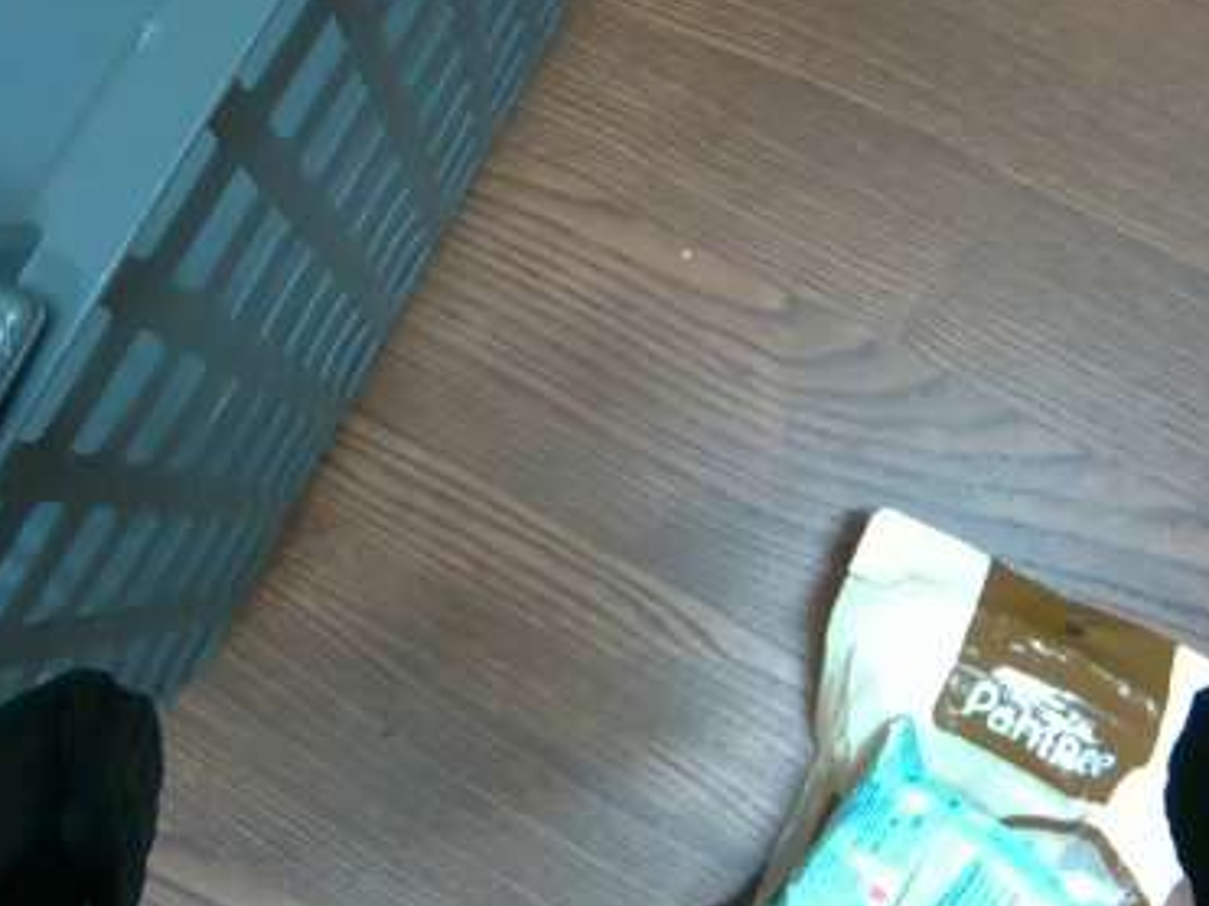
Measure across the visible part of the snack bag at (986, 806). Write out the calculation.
True size ≈ 12.8 cm
Edges: (817, 727), (1171, 892)
Size in pixels = √((1171 − 817)² + (892 − 727)²) = 391 px
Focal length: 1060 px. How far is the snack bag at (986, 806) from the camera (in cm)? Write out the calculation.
Depth = focal length × true size ÷ size in pixels = 1060 × 12.8 ÷ 391 = 34.7 cm
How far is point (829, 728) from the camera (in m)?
0.373
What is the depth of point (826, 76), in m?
0.444
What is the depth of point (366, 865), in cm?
37.9
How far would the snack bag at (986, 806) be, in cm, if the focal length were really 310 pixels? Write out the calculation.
Depth = focal length × true size ÷ size in pixels = 310 × 12.8 ÷ 391 = 10.1 cm
